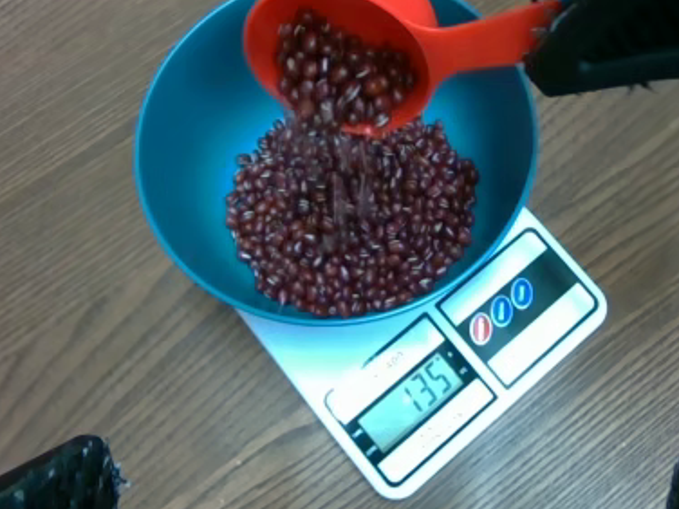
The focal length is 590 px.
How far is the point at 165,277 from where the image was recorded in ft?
1.131

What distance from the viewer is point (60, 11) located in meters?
0.421

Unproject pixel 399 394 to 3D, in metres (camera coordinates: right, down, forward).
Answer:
(0.030, 0.069, 0.288)

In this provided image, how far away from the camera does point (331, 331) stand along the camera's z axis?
301 mm

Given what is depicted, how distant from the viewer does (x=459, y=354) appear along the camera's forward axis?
290mm

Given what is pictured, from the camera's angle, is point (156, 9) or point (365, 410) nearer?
point (365, 410)

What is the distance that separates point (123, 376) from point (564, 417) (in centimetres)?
23.4

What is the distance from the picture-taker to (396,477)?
277 mm

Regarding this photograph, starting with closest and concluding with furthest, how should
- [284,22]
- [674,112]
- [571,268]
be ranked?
[284,22], [571,268], [674,112]

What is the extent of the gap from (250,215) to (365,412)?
0.366 feet

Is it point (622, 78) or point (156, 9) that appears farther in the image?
point (156, 9)

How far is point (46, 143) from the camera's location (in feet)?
1.264

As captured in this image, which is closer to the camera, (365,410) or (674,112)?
(365,410)

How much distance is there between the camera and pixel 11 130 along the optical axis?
1.284 feet

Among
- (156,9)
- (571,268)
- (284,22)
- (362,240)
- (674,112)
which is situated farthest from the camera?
(156,9)

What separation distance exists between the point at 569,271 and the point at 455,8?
143mm

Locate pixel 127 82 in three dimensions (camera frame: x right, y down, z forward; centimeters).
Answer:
(-13.5, -11.1, 39.4)

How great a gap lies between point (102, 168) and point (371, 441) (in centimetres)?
23.2

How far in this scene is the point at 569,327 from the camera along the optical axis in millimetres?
290

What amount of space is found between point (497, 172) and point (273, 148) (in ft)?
0.376

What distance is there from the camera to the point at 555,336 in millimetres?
289

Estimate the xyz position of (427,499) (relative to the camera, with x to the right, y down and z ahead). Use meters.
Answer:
(0.044, 0.122, 0.286)

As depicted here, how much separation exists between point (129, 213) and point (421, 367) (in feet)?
0.643
